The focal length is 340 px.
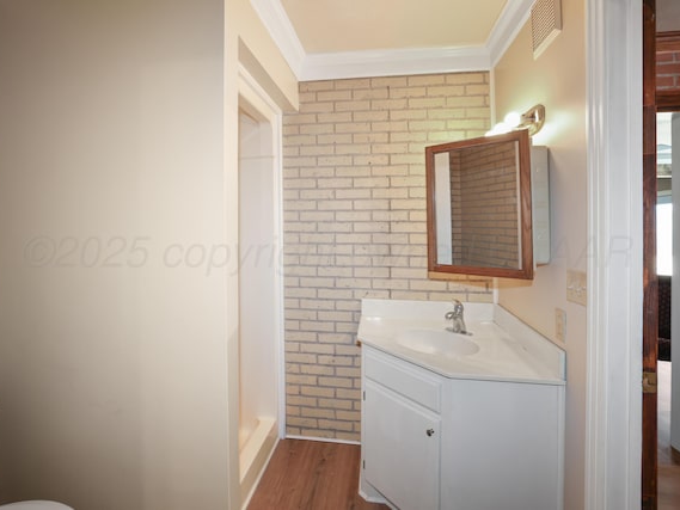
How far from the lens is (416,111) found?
7.73ft

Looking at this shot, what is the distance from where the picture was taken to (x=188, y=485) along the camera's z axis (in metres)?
1.41

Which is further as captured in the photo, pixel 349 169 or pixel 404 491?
pixel 349 169

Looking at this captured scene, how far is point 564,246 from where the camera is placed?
1.47 m

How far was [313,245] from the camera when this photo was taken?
2.47m

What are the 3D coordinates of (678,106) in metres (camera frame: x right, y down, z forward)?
(1.95, -0.86, 2.06)

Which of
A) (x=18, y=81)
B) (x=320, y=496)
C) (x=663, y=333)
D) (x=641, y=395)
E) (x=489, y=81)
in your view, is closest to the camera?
(x=641, y=395)

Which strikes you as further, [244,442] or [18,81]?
[244,442]

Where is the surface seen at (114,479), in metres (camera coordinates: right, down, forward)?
(-0.98, 0.97, 1.45)

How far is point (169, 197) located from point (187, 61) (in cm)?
56

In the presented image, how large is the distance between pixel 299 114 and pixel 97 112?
1323 mm

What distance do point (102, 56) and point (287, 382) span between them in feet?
7.16

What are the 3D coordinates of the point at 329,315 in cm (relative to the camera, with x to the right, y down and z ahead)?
(-8, 44, 247)

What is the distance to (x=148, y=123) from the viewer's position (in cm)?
140

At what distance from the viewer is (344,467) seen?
2.20 m

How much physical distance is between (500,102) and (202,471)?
2.56m

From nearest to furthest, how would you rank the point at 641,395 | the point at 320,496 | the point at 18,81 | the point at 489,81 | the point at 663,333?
the point at 641,395 < the point at 18,81 < the point at 320,496 < the point at 489,81 < the point at 663,333

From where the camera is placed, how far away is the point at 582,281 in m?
1.33

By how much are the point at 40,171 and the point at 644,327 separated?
2.46 metres

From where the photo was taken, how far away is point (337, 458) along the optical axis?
2298mm

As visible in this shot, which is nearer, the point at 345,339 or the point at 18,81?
the point at 18,81

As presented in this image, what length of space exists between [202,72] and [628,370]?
1909mm

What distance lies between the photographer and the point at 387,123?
2.38m
